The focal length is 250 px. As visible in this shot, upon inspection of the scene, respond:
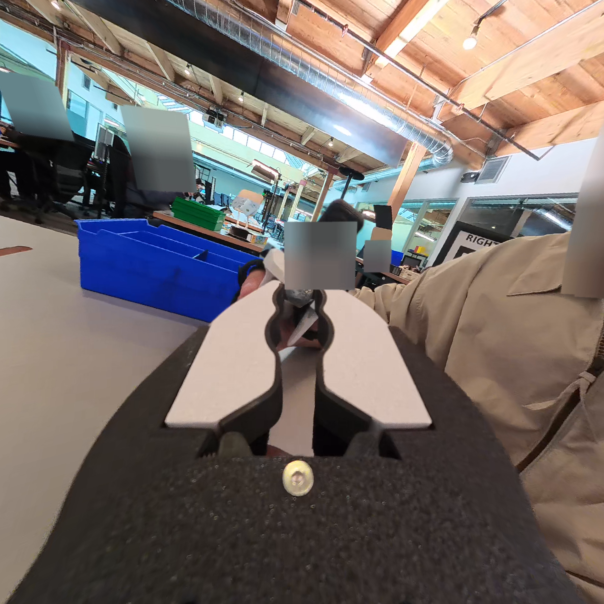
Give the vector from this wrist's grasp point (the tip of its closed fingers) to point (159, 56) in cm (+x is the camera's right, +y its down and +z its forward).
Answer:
(-270.0, -465.4, 467.6)

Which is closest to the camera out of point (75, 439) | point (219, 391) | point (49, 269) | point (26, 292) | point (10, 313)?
point (219, 391)

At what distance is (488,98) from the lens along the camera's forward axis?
117.86 inches

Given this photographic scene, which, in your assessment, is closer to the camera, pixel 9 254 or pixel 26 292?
pixel 26 292

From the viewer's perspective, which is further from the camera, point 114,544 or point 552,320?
point 552,320

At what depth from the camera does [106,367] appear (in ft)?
0.864

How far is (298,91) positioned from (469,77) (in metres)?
2.218

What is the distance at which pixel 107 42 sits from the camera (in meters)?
4.937

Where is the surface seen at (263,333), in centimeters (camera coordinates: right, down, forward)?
(-1.4, 1.1, 9.0)

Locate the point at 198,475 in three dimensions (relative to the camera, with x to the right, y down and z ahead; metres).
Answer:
(-0.020, 0.034, 0.049)

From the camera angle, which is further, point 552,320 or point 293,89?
point 293,89

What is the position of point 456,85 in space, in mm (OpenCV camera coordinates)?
(2105, -2939, 3443)

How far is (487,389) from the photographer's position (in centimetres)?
33.4

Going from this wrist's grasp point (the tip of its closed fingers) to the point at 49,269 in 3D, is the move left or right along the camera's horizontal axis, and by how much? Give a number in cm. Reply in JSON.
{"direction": "left", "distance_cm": 40.5}

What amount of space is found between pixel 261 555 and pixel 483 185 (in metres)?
5.149

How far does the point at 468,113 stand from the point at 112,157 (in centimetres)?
400.2

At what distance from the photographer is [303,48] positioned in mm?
3077

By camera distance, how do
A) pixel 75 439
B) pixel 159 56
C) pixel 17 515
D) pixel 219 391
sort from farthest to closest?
pixel 159 56 > pixel 75 439 > pixel 17 515 > pixel 219 391

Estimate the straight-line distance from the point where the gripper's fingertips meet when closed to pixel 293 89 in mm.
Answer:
4544

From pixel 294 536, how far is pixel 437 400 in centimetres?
4.7

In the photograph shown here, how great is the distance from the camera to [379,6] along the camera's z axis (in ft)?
9.159

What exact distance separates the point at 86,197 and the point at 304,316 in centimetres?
502.3

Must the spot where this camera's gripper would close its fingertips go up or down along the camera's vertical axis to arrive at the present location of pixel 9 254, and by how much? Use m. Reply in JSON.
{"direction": "up", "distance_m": 0.066}

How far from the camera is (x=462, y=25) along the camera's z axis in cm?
266.9

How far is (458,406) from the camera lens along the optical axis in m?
0.067

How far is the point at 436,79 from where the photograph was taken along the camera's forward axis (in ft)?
11.325

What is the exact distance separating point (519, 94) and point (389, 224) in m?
2.677
